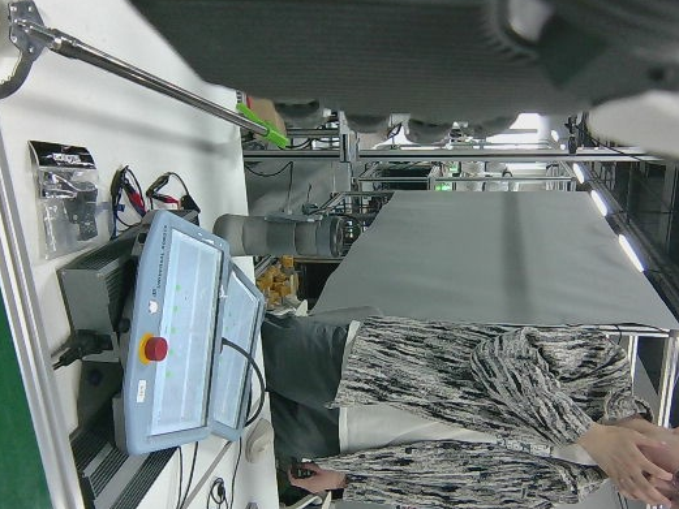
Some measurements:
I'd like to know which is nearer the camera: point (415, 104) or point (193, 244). Point (415, 104).
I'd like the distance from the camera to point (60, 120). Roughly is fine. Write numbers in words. Seventy-one centimetres.
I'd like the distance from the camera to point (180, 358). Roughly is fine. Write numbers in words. Eighty centimetres.
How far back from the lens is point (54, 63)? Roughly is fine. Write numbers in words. Seventy centimetres.
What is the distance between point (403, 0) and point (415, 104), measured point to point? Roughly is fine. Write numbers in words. Two centimetres.
